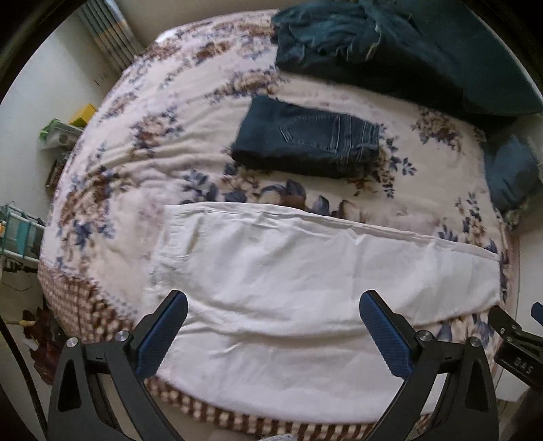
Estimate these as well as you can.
Q1. If I drew a straight line from the point at [281, 94] to the point at [125, 245], how long would it be? Report lengths in centimeters. Reply in plain English.
A1. The real-world distance between the point at [281, 94] and the point at [125, 245] is approximately 53.9 cm.

Q2. If I drew a straight line from the point at [240, 54] to the point at [363, 287], how long would it be? Report lengths in centimeters. Reply in plain English.
A2. The real-world distance between the point at [240, 54] and the point at [363, 287] is approximately 81.0 cm.

Q3. If I drew a straight line from the point at [142, 175] to the point at [358, 175], how long would it be? Report lengths in centimeters. Reply in plain English.
A3. The real-world distance between the point at [142, 175] and the point at [358, 175] is approximately 50.3 cm.

